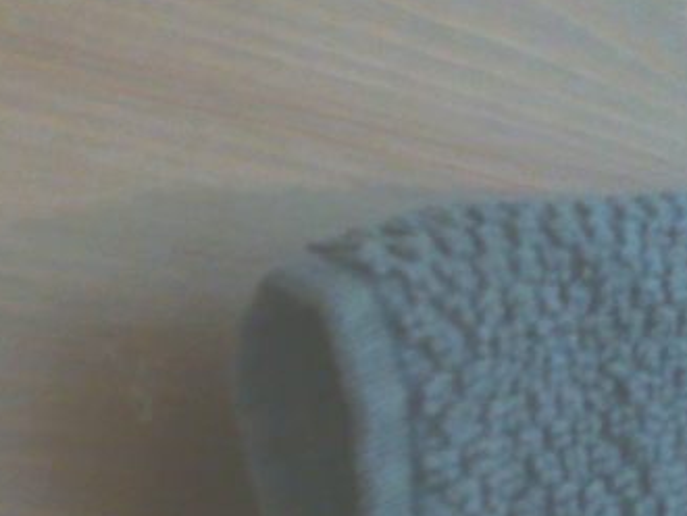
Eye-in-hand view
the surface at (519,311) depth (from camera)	137mm
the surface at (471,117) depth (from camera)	191mm
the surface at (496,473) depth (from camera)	132mm
